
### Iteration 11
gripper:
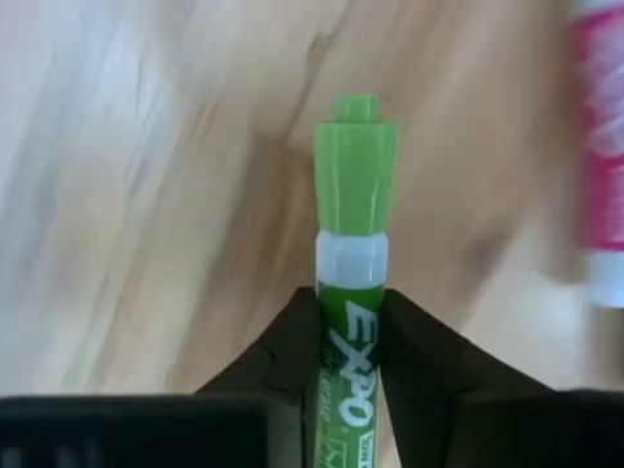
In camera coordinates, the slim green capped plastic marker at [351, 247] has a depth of 8.5 cm.

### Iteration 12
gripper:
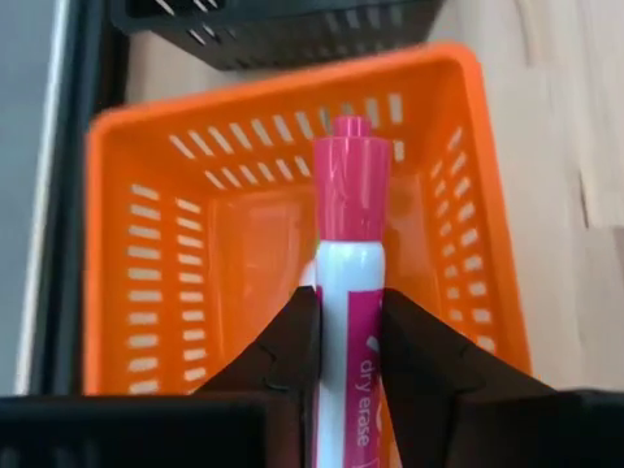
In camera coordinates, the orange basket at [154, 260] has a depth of 14.0 cm.
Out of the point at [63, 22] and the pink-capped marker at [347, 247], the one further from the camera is the point at [63, 22].
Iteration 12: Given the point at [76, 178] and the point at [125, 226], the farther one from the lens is the point at [76, 178].
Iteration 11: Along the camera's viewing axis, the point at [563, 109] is 12.0 cm out.

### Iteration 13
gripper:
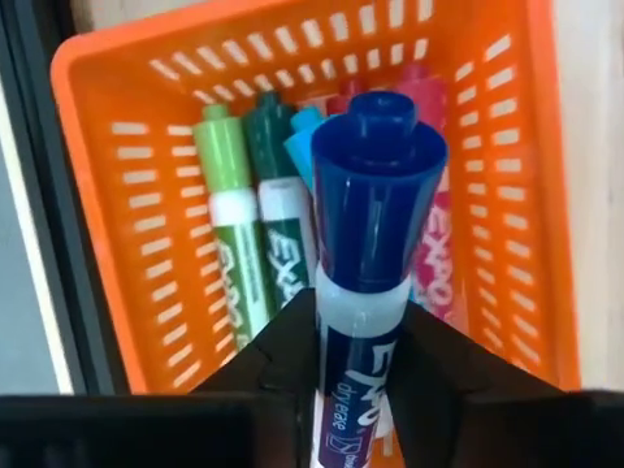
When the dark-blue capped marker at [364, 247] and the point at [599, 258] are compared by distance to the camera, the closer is the dark-blue capped marker at [364, 247].
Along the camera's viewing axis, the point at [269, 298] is 14.2 cm out.
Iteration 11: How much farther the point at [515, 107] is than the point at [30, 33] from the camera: 2.5 cm.
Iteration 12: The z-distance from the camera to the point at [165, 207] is 14.9 cm.
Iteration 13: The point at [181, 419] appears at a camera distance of 3.5 cm.
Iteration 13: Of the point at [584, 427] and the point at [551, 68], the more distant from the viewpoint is the point at [551, 68].
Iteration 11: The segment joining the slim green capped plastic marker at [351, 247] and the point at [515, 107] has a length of 7.0 cm.
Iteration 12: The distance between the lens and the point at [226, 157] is 14.6 cm.
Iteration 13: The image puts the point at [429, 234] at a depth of 12.3 cm.
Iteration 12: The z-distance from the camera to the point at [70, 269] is 17.0 cm.
